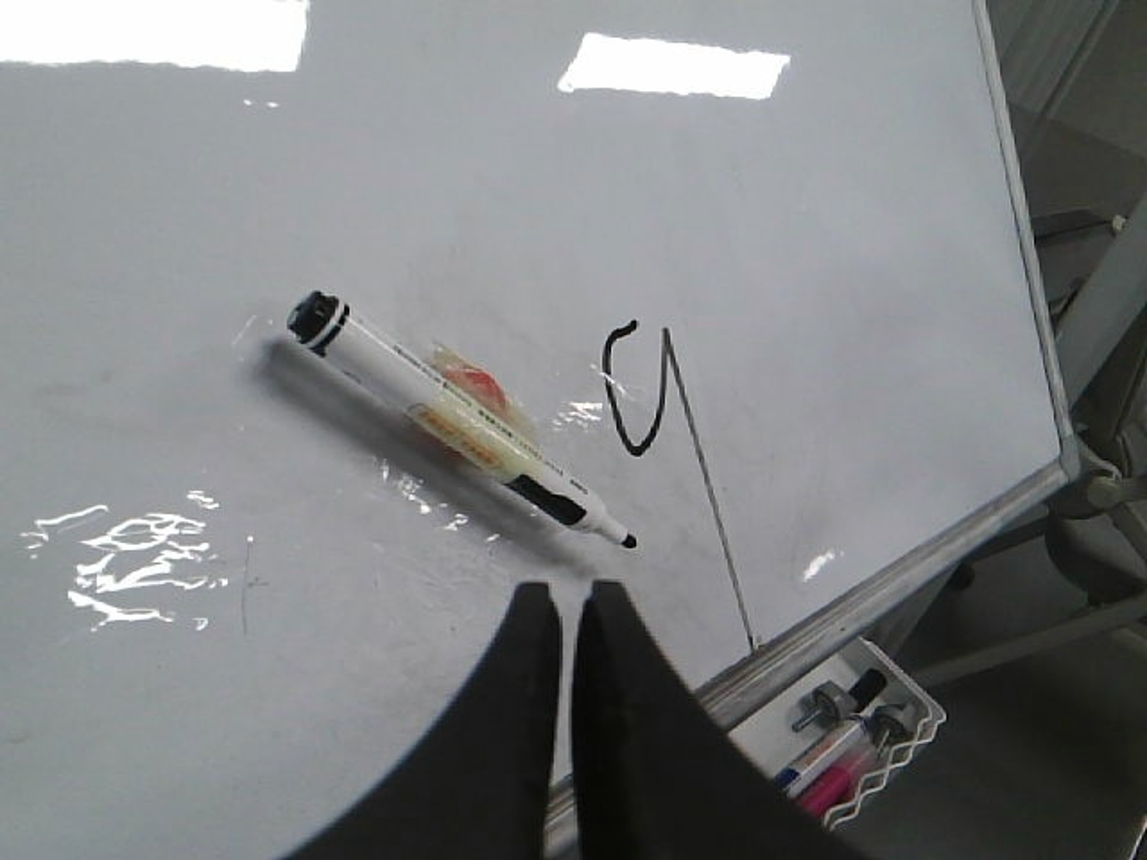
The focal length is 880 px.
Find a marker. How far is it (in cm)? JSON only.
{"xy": [325, 323], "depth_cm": 23.5}
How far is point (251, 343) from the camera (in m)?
0.24
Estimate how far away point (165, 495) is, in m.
0.22
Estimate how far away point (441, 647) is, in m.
0.27
